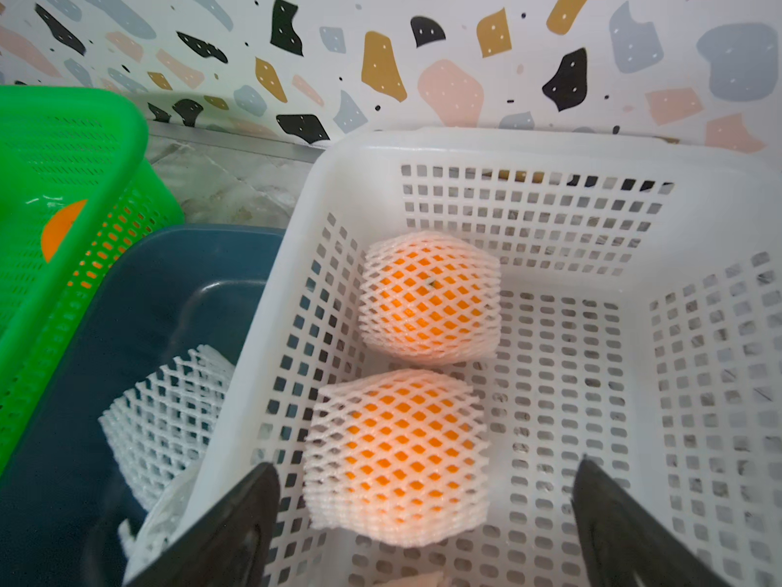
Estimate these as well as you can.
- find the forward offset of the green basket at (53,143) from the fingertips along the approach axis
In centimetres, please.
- The green basket at (53,143): 25.1 cm.
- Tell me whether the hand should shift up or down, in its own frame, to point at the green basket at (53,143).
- For pointing at the green basket at (53,143), the required vertical shift in the tool frame is up.
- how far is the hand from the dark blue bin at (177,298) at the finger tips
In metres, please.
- About 0.273 m straight-line.
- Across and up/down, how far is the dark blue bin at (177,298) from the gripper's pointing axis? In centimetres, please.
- It's 20.7 cm to the left and 3.7 cm down in the gripper's frame.
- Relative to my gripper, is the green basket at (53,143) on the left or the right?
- Easy: left.
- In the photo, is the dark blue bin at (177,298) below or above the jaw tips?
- The dark blue bin at (177,298) appears above the jaw tips in the photo.
